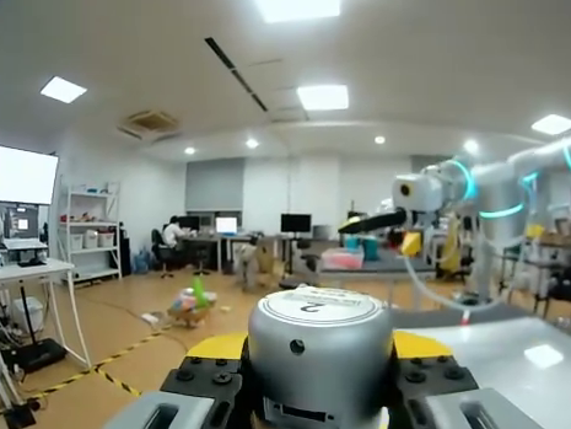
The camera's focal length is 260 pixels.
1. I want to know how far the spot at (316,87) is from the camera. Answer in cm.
That's 286.0 cm.
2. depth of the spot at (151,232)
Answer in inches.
That's 194.8 in.
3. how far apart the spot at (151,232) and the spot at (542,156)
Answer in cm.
I get 574.7 cm.
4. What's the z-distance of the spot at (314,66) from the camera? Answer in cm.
The camera is 244.0 cm from the spot at (314,66).
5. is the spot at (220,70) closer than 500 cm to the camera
yes
